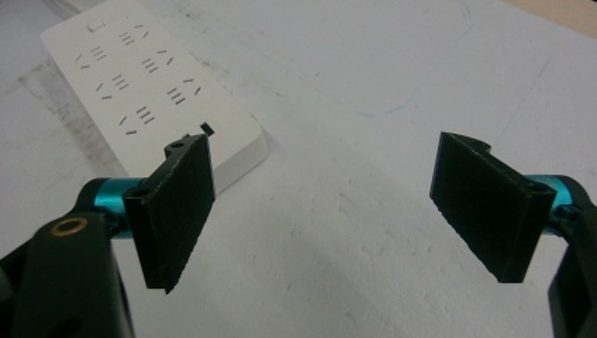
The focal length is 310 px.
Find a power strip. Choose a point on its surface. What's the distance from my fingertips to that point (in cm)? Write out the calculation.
Where the fingertips would meet: at (322, 186), depth ≈ 11.2 cm
Power strip: at (154, 100), depth ≈ 22.0 cm
Ahead = object depth - fingertip depth = 22.0 - 11.2 = 10.8 cm
Right of the fingertips ≈ -11.3 cm
Down from the fingertips ≈ -5.6 cm
Straight-line distance = sqrt(ahead^2 + right^2 + down^2) = sqrt(10.8^2 + (-11.3)^2 + (-5.6)^2) = 16.6 cm
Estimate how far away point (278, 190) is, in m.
0.21
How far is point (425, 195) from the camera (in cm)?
20.8
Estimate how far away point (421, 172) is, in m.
0.22
